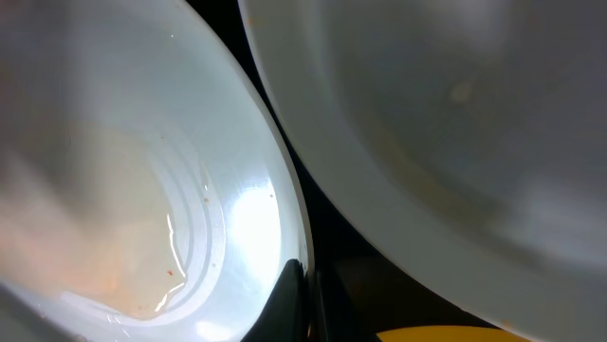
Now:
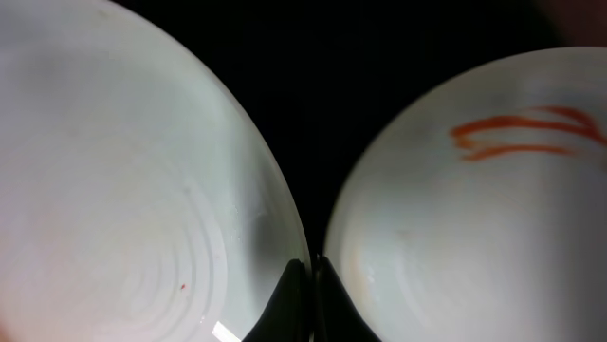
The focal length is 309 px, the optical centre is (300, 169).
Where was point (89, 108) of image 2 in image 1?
out of view
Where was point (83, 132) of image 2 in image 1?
out of view
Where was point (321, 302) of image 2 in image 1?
on the gripper
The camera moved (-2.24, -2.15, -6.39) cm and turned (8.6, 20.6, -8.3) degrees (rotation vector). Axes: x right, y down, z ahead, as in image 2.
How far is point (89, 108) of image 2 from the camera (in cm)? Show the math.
Match in image 1: out of view, so can't triangulate
Depth by eye ≈ 11.8 cm
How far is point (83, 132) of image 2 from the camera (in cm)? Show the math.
Match in image 1: out of view, so can't triangulate
Depth by eye ≈ 12.0 cm
